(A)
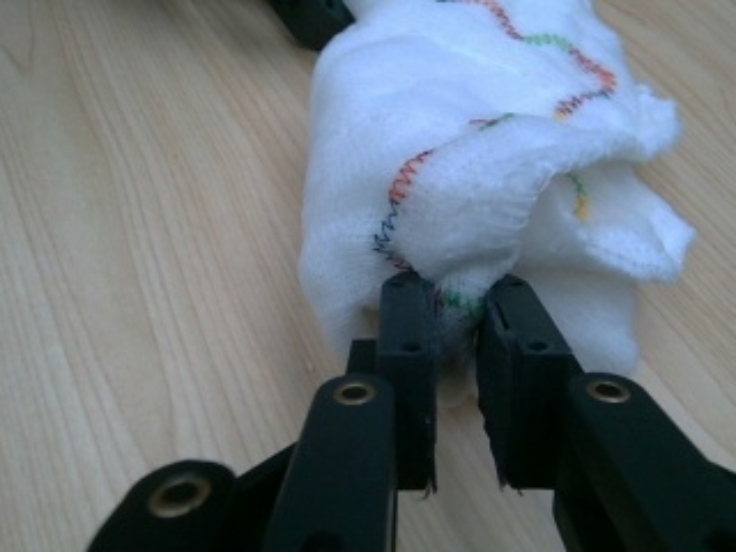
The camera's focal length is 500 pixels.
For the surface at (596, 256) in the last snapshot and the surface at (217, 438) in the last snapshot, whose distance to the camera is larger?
The surface at (217, 438) in the last snapshot, it's more distant.
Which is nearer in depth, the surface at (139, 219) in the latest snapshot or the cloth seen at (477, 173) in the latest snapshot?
The cloth seen at (477, 173) in the latest snapshot, it seems.
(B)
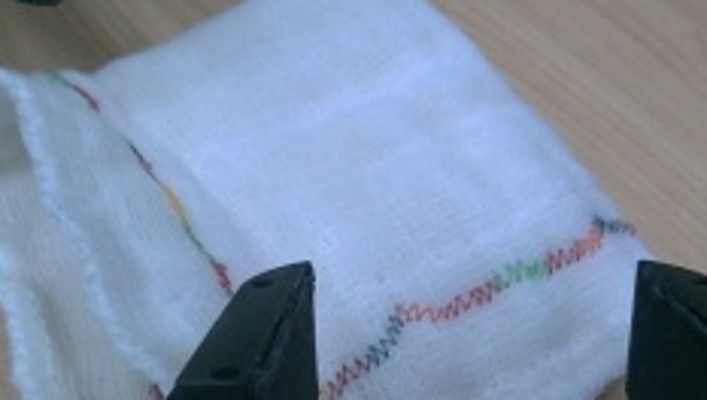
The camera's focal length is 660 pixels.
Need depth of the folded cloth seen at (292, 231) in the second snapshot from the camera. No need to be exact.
It's about 149 millimeters away.
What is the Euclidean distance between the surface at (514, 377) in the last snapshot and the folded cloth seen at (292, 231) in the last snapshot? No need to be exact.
Estimated: 58 millimeters.
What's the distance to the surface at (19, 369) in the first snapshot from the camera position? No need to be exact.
127 millimeters or so.
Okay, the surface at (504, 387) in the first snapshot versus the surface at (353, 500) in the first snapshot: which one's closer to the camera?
The surface at (353, 500) in the first snapshot is closest.
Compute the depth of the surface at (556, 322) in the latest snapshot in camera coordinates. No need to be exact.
The depth is 134 millimeters.
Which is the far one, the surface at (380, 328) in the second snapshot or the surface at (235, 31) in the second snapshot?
The surface at (235, 31) in the second snapshot, it's more distant.
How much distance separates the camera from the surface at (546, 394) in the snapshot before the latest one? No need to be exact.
Somewhere near 72 millimeters.
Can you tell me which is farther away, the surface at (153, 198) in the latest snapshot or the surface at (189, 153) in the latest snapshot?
The surface at (189, 153) in the latest snapshot is the farther one.
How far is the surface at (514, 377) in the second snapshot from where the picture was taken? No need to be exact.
That's 129 millimeters.
